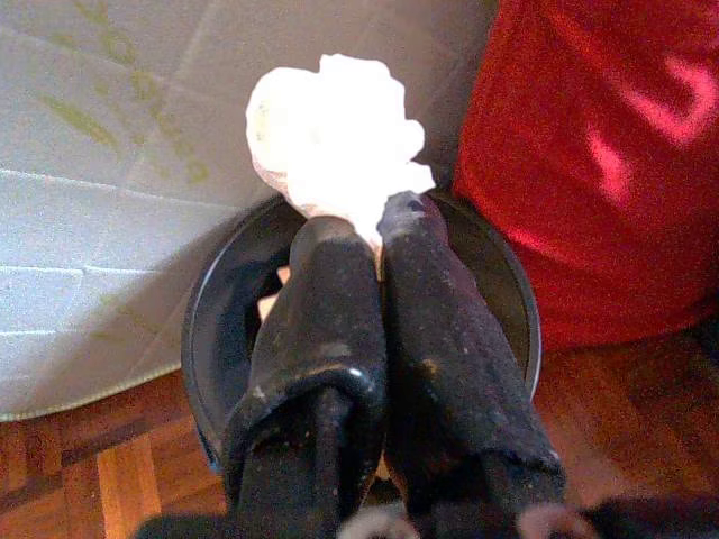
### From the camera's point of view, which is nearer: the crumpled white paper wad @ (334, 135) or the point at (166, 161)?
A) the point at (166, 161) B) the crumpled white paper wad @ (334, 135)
B) the crumpled white paper wad @ (334, 135)

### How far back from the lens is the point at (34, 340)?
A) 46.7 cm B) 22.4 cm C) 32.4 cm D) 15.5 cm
A) 46.7 cm

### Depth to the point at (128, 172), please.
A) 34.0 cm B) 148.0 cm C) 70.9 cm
A) 34.0 cm

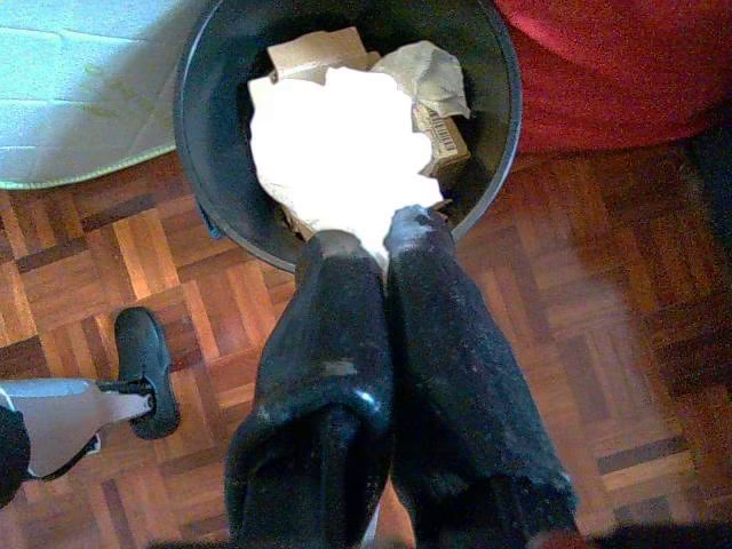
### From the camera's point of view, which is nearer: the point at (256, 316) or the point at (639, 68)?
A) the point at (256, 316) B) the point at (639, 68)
B) the point at (639, 68)

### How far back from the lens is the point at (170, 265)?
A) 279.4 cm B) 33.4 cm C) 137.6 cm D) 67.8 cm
D) 67.8 cm

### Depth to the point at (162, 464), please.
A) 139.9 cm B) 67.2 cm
B) 67.2 cm

